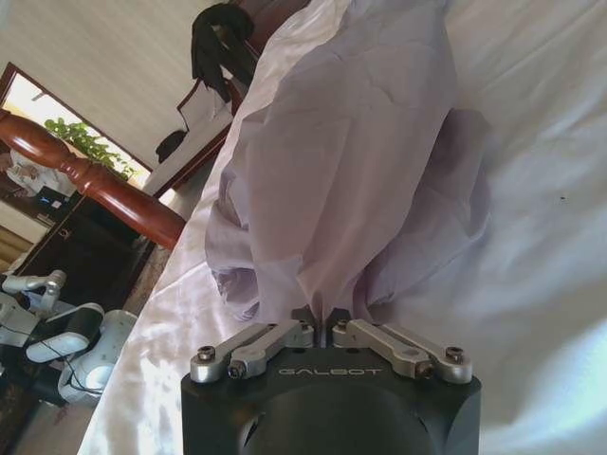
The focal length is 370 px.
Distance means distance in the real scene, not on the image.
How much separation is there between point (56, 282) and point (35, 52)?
2793 mm

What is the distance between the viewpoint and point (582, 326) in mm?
195

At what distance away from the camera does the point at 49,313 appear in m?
2.328

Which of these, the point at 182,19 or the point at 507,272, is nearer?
the point at 507,272

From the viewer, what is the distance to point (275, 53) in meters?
1.355

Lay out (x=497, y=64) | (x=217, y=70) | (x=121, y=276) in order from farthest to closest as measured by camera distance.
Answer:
(x=121, y=276)
(x=217, y=70)
(x=497, y=64)

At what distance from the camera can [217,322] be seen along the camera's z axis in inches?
17.29

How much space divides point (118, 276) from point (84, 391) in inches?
58.08

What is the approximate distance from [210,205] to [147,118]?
3.934 m

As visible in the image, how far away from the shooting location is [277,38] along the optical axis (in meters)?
1.523

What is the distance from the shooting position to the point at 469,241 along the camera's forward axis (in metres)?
0.263

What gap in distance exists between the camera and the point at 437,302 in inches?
10.32

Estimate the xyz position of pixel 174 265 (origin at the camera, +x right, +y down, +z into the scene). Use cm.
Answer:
(-22.0, 6.4, 65.3)

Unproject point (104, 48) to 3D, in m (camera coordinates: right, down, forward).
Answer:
(-1.943, -1.811, 3.681)

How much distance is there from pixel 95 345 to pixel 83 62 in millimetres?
3088

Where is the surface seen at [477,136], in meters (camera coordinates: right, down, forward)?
(0.146, -0.077, 0.303)

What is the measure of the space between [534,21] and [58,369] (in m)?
2.702

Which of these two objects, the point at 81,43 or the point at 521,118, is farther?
the point at 81,43

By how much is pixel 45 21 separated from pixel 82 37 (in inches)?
13.27

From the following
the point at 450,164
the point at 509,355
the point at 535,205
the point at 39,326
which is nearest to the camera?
the point at 509,355

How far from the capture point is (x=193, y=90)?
12.519ft

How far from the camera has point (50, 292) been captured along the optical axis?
2.355 m

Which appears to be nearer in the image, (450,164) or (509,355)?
(509,355)
